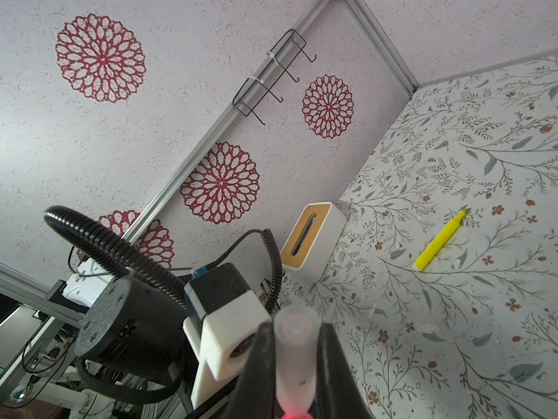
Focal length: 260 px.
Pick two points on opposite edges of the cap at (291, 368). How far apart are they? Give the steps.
Actual size: about 1.1 cm
Opposite edges: (275, 368), (316, 368)
Apparent size = 316 - 275 = 41 px
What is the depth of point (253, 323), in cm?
13.7
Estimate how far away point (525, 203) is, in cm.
37.2
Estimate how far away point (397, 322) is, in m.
0.409
